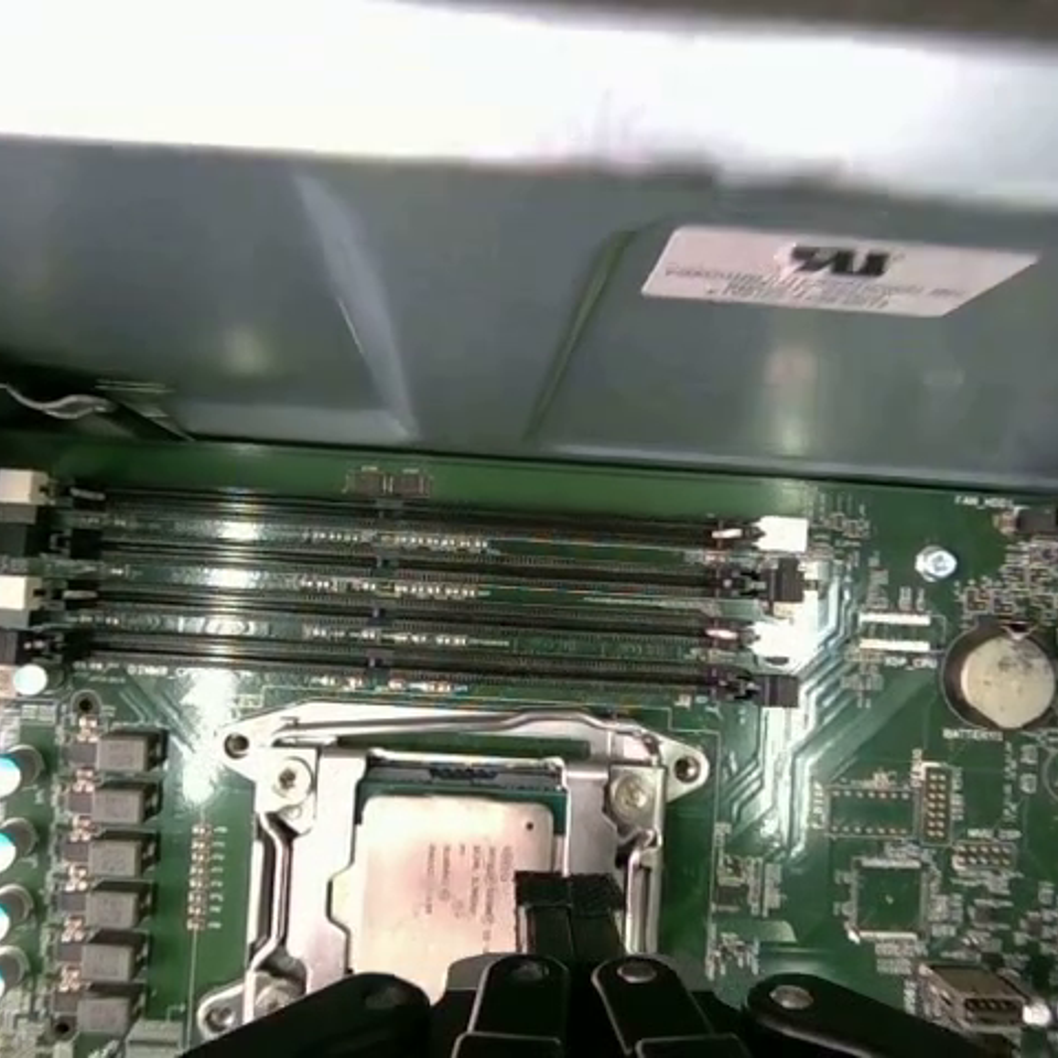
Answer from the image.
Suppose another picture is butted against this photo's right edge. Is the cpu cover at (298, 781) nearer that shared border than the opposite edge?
no
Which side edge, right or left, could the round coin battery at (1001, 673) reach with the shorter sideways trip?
right
